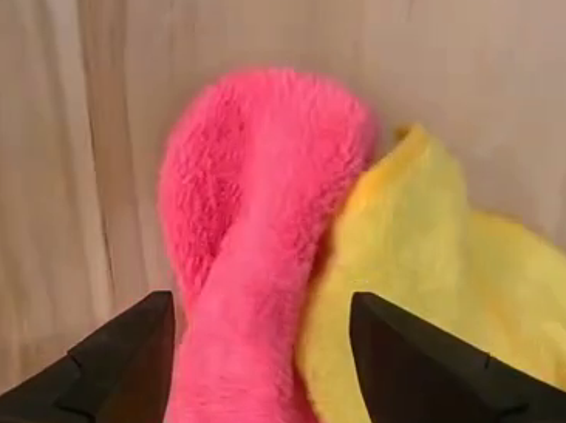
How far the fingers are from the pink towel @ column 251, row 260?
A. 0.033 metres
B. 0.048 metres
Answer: A
